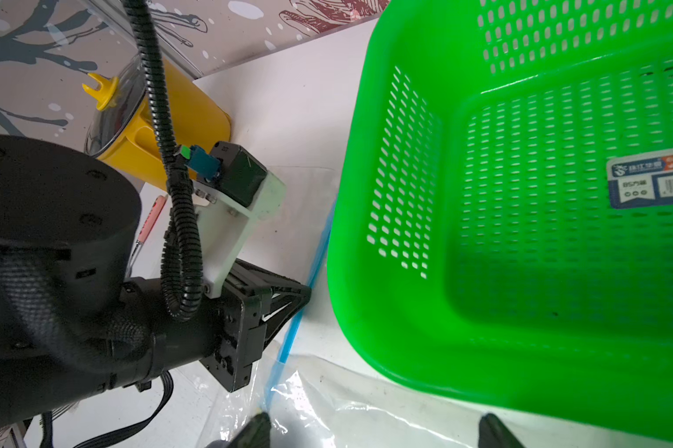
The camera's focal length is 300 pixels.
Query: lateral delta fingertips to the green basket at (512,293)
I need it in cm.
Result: right by 9.4 cm
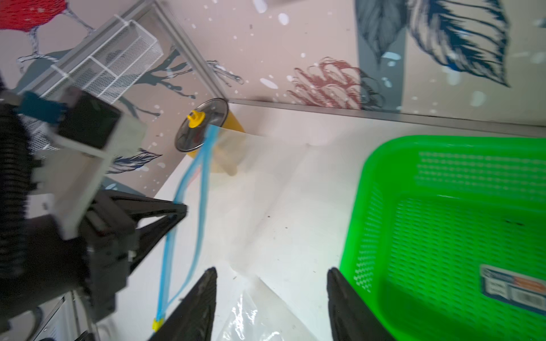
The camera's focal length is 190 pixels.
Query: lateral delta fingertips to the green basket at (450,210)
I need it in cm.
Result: right by 26.5 cm
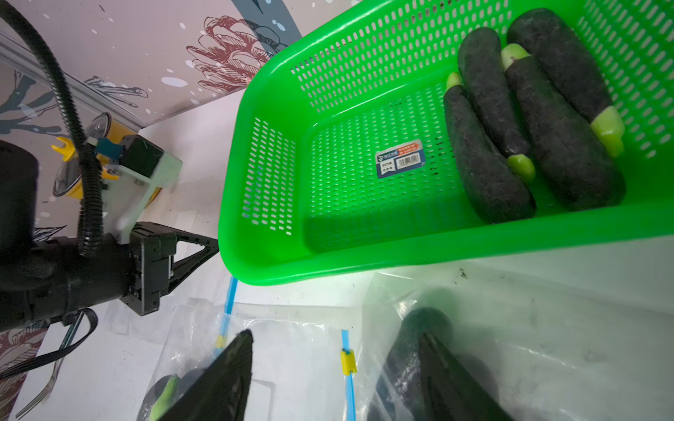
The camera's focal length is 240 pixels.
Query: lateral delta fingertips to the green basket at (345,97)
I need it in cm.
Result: right by 1.1 cm
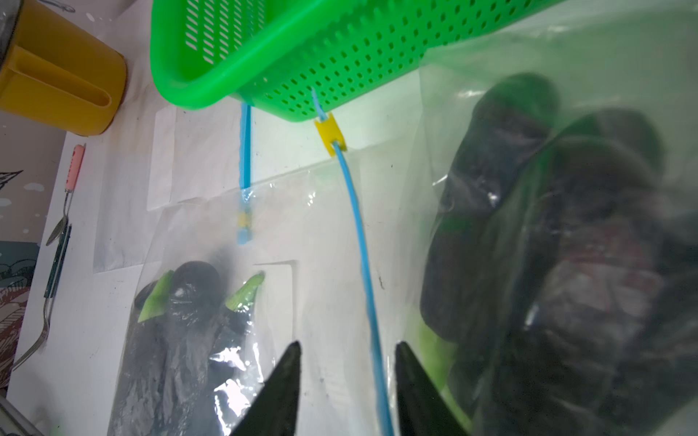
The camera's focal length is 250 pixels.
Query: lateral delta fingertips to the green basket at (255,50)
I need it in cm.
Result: left by 4.4 cm
